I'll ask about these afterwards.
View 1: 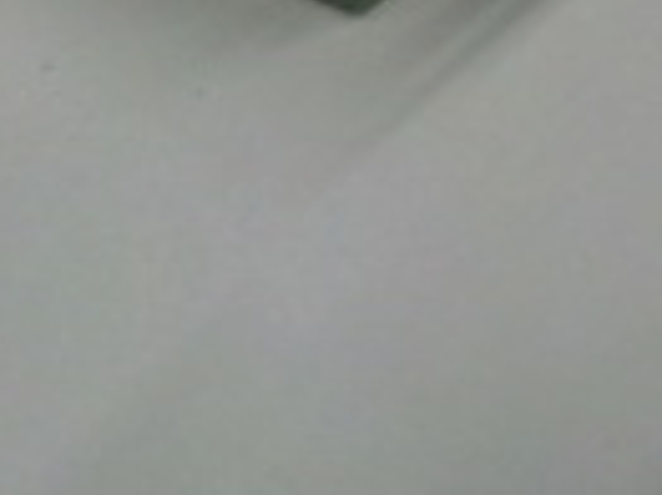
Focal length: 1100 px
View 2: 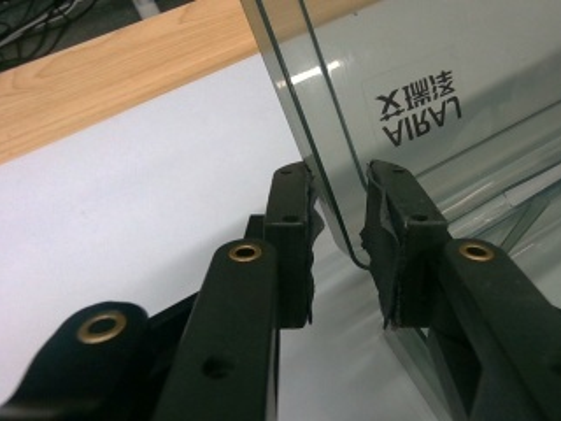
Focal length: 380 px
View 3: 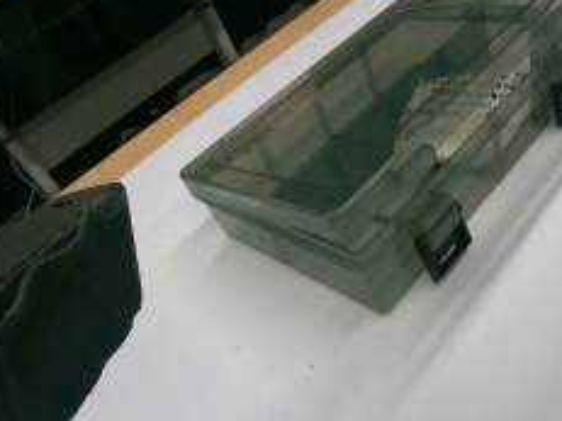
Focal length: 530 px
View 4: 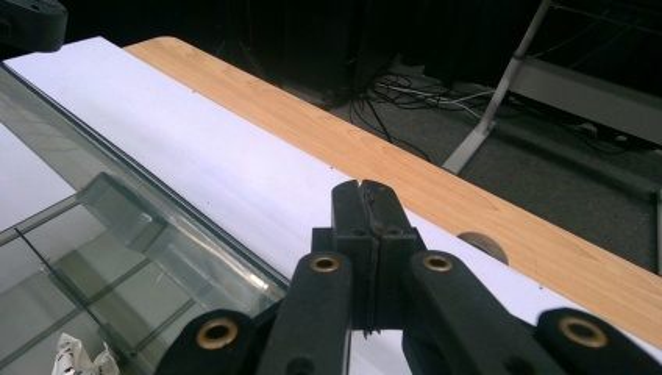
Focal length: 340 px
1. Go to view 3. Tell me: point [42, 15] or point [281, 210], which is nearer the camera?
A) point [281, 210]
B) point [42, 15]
A)
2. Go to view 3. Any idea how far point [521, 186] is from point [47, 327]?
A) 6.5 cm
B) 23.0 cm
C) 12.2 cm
B)
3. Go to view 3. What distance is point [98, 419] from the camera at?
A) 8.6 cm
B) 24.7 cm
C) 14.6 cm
B)
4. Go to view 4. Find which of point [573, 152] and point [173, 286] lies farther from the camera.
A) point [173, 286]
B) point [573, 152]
B)
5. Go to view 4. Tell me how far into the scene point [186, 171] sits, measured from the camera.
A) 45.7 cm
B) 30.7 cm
B)
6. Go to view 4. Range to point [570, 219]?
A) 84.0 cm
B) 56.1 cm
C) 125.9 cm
C)
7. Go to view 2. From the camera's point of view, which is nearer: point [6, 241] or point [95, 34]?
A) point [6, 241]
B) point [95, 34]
A)
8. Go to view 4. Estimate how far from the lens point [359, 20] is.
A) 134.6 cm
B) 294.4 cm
A)
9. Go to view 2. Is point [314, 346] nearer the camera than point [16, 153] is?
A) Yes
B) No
A)
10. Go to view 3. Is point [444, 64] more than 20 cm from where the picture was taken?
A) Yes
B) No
A)
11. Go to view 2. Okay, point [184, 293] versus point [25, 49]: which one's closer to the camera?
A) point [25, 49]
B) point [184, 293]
B)
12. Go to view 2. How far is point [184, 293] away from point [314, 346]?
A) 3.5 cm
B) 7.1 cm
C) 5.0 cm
C)
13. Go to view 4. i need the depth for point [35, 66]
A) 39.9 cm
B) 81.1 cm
A)
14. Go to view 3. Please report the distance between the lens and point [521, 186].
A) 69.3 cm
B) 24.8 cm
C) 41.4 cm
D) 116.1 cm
B)
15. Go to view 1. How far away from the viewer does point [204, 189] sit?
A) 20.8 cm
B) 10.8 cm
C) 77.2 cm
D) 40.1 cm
A)
